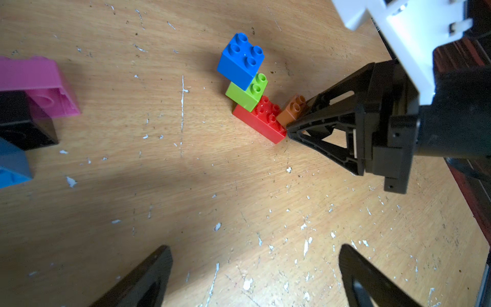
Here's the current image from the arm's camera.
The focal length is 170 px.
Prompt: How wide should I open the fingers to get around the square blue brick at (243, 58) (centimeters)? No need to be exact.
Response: Close to 3 centimeters.

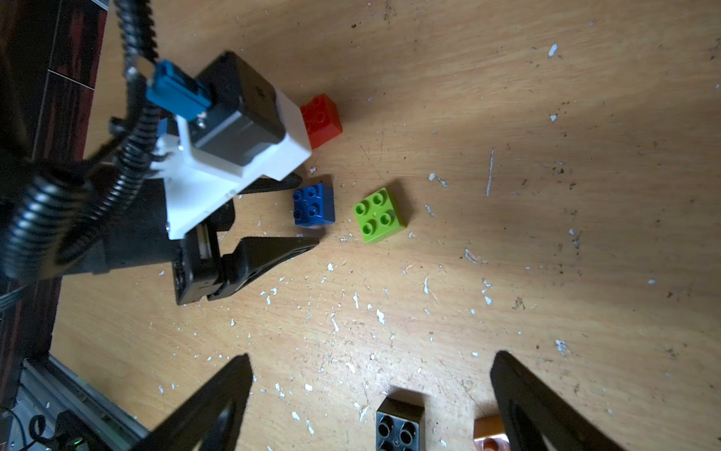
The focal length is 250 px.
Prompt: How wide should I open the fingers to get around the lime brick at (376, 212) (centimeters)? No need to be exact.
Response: Close to 3 centimeters.

